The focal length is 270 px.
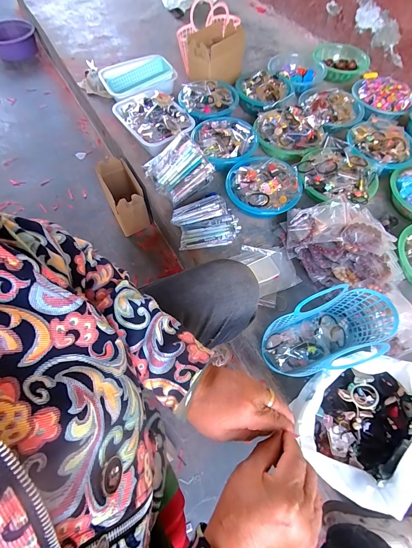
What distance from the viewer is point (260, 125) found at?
2.969 feet

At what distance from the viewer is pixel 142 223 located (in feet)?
3.383

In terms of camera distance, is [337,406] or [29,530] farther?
[337,406]

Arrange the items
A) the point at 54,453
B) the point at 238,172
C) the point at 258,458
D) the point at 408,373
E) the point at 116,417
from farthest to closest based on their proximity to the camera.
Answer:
the point at 238,172
the point at 408,373
the point at 258,458
the point at 116,417
the point at 54,453

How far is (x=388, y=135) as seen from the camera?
2.913 feet

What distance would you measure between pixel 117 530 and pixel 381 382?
1.834 feet

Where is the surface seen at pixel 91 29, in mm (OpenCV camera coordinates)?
(-621, -1336, 1460)

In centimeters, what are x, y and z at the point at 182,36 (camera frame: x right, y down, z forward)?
(-9.4, -93.5, 105.5)

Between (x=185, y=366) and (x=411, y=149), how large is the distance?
1.068 metres

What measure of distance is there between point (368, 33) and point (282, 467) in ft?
5.424

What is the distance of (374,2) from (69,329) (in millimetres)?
1664

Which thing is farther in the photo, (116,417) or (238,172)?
(238,172)

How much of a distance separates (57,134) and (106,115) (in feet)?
1.507

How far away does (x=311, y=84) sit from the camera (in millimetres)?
1100

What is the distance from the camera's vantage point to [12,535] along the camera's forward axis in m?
0.119

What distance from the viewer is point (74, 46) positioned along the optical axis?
136.7 centimetres

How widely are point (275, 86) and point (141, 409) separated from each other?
1.201 meters

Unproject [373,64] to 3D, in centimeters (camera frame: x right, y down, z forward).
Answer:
(74.4, -93.3, 119.3)

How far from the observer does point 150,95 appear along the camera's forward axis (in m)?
1.009

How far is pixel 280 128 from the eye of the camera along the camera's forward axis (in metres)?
0.888

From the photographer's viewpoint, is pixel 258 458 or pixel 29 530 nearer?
pixel 29 530

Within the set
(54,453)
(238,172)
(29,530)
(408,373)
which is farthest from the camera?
(238,172)

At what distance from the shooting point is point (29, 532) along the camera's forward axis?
124 mm
